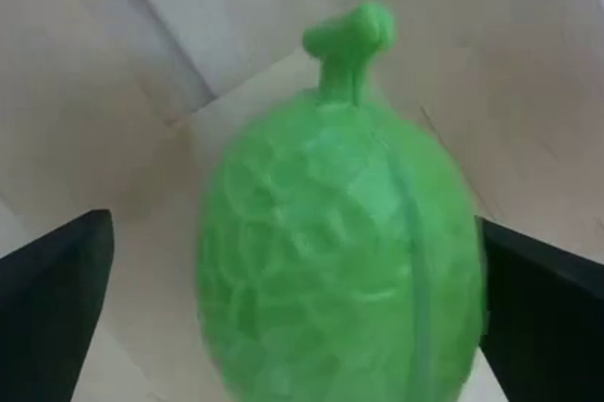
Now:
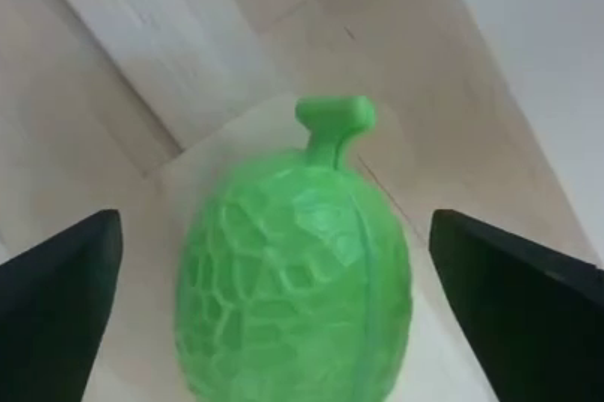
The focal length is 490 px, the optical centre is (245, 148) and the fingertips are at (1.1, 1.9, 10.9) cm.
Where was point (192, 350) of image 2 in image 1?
[210, 338]
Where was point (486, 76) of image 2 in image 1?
[585, 16]
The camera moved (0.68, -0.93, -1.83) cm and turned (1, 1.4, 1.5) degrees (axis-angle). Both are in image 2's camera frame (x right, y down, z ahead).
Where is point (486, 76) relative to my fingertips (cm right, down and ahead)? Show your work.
Same point in image 1: (585, 16)
Lens distortion: small
Without the rotation = (585, 16) rotated by (-1, -1.4, -1.5) degrees = (563, 19)
Disparity in x = 563 − 486 = 77 px
Pixels from centre = 563 − 245 = 318 px
Depth = (focal length × move right − pixels from centre × move ahead) / disparity = (490 × 0.68 − 318 × (-1.83)) / 77 = (333.2 − (-581.94)) / 77 = 915.14 / 77 = 11.9 cm
Right of the camera = (x − centre x) × depth / focal length = (486 − 245) × 11.9 / 490 = 5.9 cm
Down from the camera = (y − centre y) × depth / focal length = (76 − 148) × 11.9 / 490 = -1.7 cm
Offset = (right, down, depth) − fingertips = (5.9, -1.7, 11.9) − (1.1, 1.9, 10.9) = (4.8, -3.6, 1.0) cm
Would closing now pinch that exact spot? no
